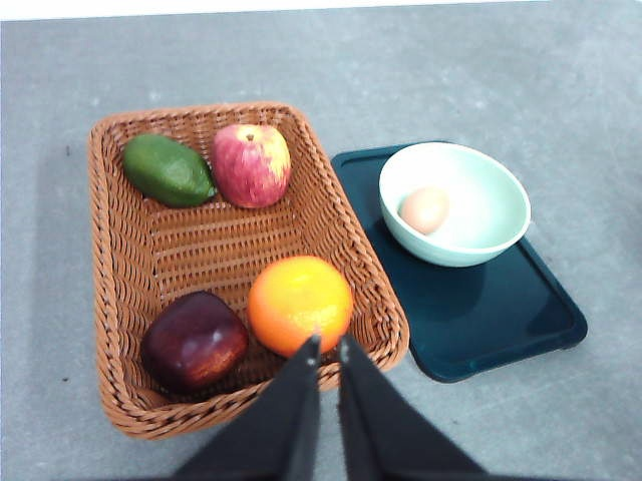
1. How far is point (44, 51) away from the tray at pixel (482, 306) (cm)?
Approx. 59.8 centimeters
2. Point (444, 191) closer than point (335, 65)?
Yes
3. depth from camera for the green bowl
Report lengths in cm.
Approx. 46.7 centimeters
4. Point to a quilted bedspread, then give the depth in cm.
Not visible
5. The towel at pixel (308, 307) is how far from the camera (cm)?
Not found
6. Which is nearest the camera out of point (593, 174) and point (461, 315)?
Point (461, 315)
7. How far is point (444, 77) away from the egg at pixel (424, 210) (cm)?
Approx. 29.5 centimeters
